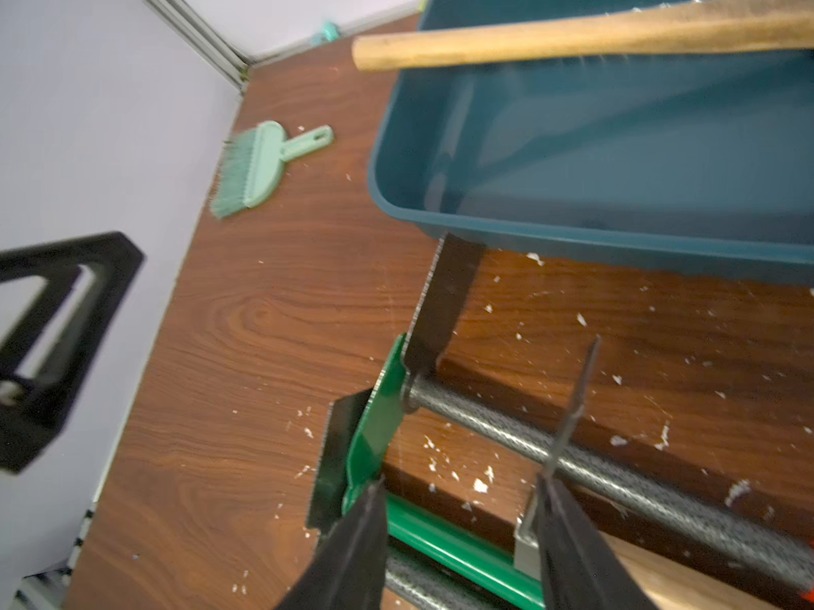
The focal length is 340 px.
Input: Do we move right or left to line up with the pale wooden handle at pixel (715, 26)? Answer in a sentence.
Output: Pretty sure it's right.
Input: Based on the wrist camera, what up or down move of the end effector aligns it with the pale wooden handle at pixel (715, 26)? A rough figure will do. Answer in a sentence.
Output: Nudge it 0.14 meters up.
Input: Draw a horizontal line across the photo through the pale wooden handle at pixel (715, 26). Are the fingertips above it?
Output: No.
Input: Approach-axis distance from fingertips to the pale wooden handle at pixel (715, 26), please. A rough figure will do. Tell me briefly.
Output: 0.20 meters more.
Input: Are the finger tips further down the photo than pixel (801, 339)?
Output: Yes.
